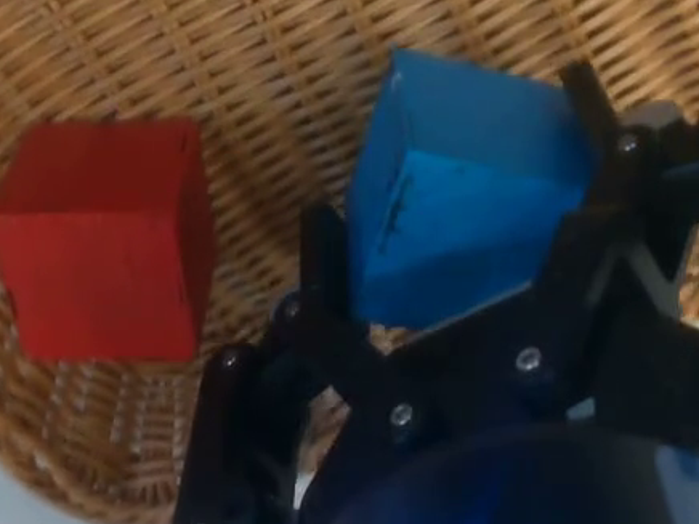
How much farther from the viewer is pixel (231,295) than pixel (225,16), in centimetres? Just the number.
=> 5
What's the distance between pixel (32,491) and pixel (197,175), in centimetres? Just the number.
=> 11
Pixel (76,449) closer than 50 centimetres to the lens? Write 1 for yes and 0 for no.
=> 1
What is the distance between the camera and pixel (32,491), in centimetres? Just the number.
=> 30
